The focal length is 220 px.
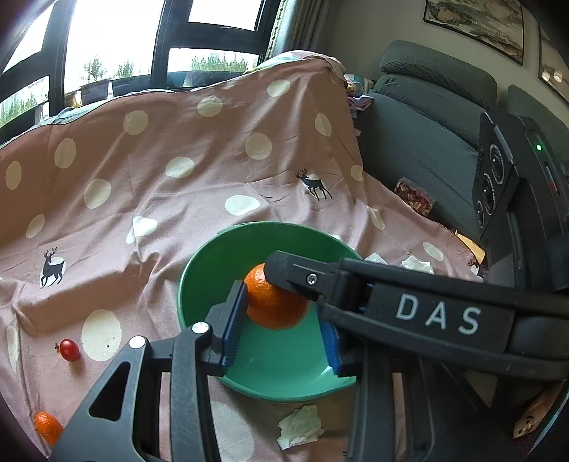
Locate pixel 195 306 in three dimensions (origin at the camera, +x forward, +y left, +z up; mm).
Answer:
(191, 87, -71)

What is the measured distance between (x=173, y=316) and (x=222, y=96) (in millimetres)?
537

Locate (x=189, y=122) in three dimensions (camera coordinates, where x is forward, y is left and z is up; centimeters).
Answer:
(45.0, 23.5, 27.0)

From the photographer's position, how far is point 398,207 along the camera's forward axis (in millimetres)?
547

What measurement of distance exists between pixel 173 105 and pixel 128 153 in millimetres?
172

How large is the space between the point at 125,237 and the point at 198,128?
318mm

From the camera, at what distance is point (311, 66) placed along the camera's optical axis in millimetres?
497

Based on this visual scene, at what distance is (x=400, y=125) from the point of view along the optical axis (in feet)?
1.974

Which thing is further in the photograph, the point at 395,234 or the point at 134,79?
the point at 134,79

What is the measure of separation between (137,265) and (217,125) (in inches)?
15.61

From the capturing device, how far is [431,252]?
0.453 metres

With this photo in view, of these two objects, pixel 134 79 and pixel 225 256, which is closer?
pixel 225 256

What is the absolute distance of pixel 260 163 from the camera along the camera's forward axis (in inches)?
19.62

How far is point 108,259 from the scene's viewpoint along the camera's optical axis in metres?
0.238

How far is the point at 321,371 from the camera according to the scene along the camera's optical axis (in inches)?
7.86

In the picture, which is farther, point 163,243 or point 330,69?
point 330,69

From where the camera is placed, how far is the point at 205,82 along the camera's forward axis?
1.005 metres

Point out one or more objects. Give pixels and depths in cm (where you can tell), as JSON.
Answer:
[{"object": "cherry tomato", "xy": [69, 349]}, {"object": "pink cloth", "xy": [185, 198], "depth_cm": 38.7}, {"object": "crumpled tissue", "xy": [301, 426]}, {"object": "grey sofa", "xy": [426, 117], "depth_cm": 58.7}, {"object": "framed painting", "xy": [477, 21]}]
